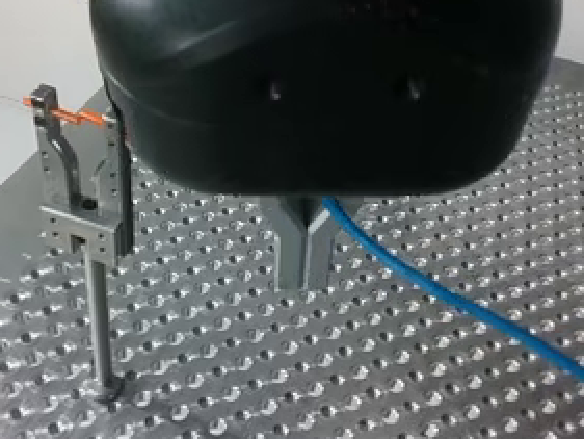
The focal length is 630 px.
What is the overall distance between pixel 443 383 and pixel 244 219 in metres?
0.16

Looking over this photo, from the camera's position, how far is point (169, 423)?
30.5 cm

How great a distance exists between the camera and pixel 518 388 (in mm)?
356

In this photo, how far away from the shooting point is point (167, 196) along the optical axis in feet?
1.40

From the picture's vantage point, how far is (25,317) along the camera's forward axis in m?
0.34

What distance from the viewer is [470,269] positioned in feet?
1.38

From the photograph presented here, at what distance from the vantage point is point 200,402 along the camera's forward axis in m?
0.32

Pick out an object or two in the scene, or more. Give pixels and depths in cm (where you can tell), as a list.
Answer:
- thin post (100, 323): 27.7 cm
- grey clip (80, 194)

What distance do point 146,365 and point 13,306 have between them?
83 mm

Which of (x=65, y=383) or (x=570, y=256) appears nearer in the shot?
(x=65, y=383)

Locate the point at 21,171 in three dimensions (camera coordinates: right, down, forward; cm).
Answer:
(-18.3, -3.3, 42.1)

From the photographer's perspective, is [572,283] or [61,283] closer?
[61,283]

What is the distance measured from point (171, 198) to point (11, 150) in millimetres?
1185

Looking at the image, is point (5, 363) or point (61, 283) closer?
point (5, 363)

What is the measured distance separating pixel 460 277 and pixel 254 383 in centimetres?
15.8

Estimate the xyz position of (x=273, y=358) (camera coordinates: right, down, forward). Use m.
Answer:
(-0.010, 0.076, 0.343)

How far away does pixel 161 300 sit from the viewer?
36.2 cm

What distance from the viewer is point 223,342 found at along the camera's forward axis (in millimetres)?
345
